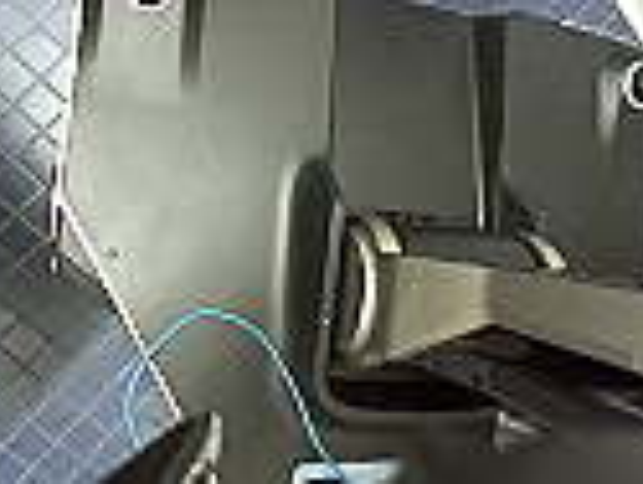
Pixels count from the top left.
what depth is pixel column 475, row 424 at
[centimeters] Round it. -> 45 centimeters
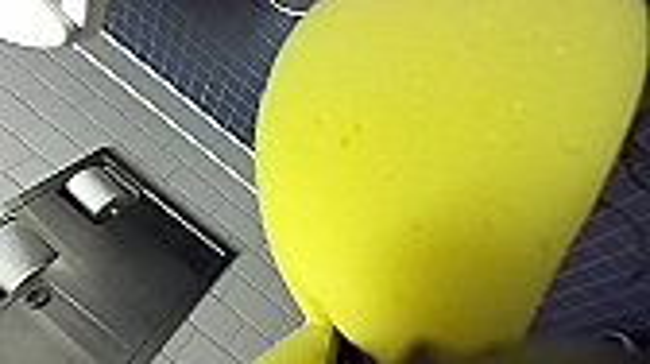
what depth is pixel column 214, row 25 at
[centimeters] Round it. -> 86 centimeters
